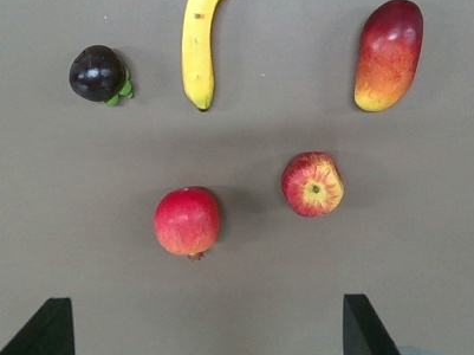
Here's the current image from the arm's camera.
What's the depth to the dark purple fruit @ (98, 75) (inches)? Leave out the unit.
19.3

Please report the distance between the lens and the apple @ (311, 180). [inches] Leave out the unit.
19.5

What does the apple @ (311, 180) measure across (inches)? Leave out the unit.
2.5

